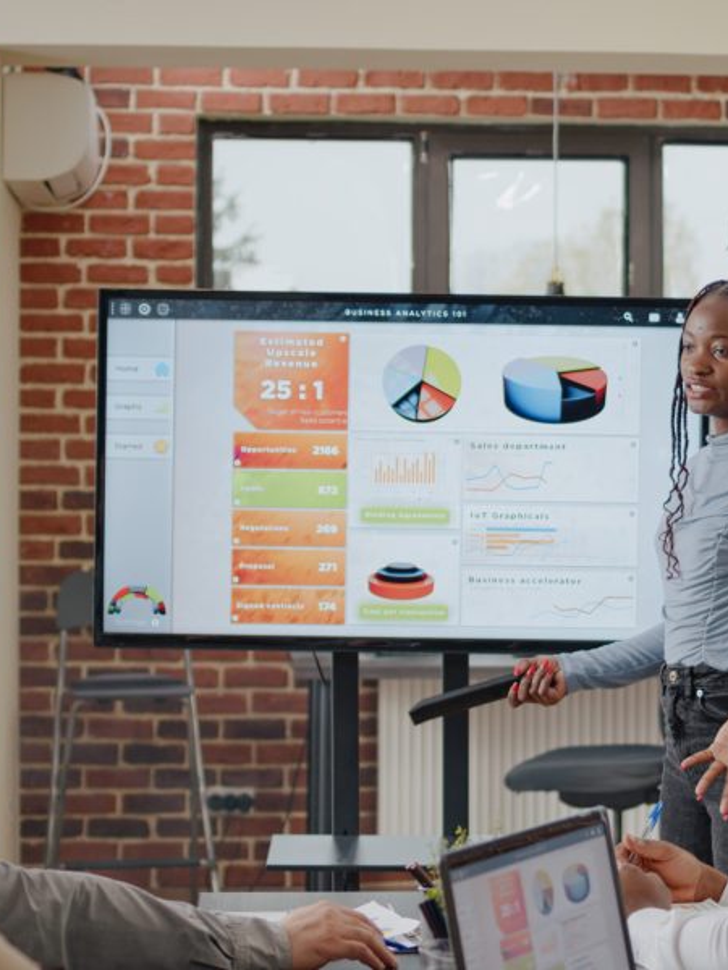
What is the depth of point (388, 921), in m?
2.102
